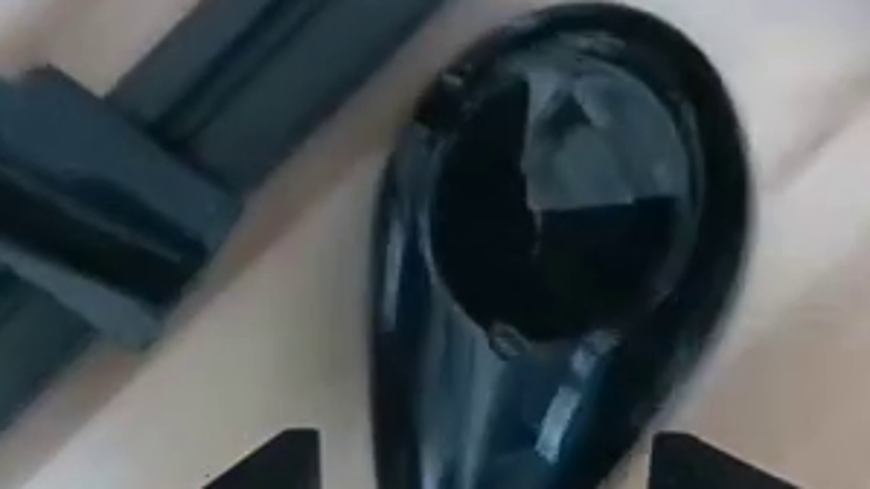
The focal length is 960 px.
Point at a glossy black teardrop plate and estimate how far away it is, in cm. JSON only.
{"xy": [565, 181], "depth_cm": 12.7}
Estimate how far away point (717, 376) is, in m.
0.14
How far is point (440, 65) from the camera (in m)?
0.13
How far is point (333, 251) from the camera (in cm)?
13.9
